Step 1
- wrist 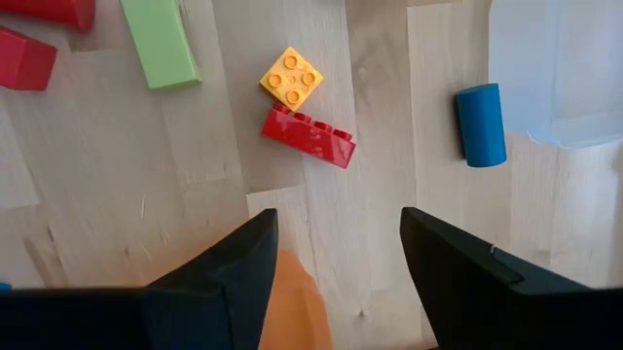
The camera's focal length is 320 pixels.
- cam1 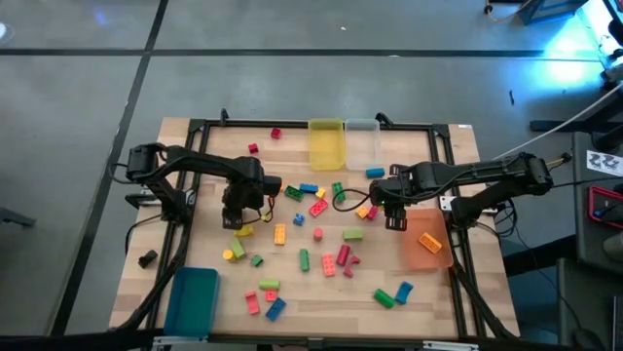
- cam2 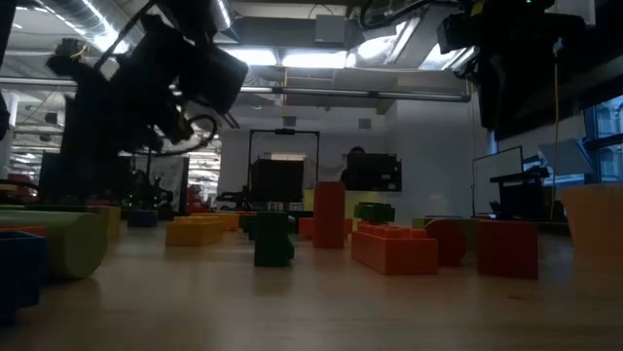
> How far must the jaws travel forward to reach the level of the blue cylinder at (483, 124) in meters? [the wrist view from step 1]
Around 0.144 m.
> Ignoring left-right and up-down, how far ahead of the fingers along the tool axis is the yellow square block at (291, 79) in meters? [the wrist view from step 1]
Around 0.129 m.
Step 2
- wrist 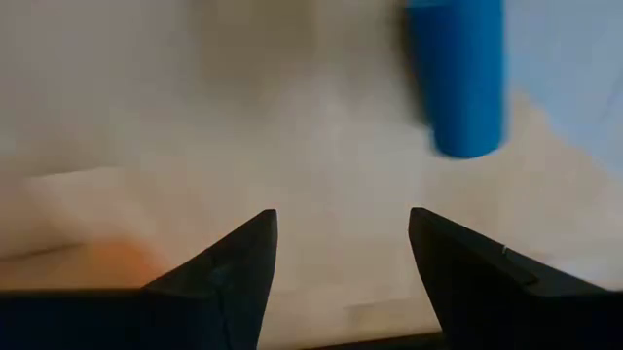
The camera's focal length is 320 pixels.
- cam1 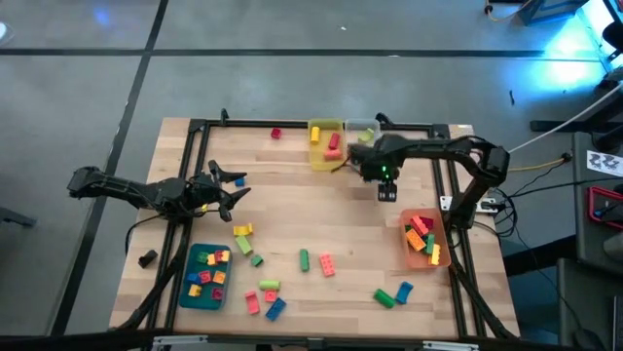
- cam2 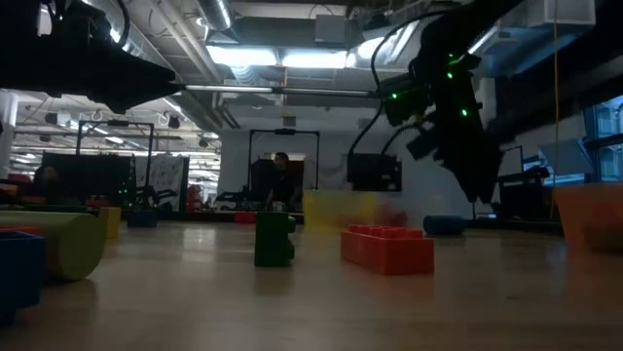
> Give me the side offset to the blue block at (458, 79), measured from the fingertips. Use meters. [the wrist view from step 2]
Right: 0.040 m.
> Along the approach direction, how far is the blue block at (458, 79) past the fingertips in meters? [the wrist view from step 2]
Around 0.017 m.
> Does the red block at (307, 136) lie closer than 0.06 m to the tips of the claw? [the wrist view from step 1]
No.
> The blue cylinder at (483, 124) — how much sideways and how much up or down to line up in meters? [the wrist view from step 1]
Right: 0.121 m, up: 0.008 m.
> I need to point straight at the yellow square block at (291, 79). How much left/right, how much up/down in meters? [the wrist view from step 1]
Left: 0.024 m, up: 0.041 m.
